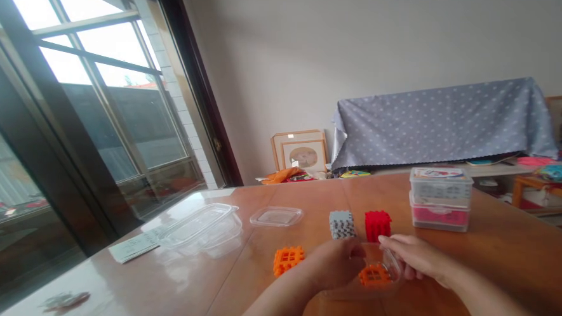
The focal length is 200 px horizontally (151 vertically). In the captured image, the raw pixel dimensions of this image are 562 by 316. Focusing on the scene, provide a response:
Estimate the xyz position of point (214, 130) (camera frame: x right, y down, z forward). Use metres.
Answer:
(-0.520, -0.292, 1.697)

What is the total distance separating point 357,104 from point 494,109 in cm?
97.0

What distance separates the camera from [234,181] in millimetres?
1896

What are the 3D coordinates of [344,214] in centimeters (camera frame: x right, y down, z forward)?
(15.5, 18.3, 47.7)

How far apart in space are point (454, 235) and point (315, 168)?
1317mm

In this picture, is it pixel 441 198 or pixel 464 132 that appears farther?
pixel 464 132

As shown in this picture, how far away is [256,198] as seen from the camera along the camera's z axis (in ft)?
2.855

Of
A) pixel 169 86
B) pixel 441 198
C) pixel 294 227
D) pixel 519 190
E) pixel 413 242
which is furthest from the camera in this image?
pixel 169 86

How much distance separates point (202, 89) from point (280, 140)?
2.577 ft

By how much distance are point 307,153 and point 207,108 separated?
0.935m

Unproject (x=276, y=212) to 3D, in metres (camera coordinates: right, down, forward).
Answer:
(-0.012, 0.249, 0.715)

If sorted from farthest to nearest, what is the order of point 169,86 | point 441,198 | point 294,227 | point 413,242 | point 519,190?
point 169,86, point 519,190, point 294,227, point 441,198, point 413,242

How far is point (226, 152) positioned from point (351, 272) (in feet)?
5.327

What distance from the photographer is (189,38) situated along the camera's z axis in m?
1.471

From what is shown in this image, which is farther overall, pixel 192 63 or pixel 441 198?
pixel 192 63

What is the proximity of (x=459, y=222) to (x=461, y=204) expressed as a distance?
0.074 meters

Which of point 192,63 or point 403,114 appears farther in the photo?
point 192,63

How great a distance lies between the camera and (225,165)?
1.810 m

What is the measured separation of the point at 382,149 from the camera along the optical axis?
145.6 centimetres

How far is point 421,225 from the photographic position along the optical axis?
48.3 centimetres

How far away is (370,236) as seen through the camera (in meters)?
0.472

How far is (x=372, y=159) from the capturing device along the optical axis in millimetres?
1500

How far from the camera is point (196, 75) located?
152.5cm
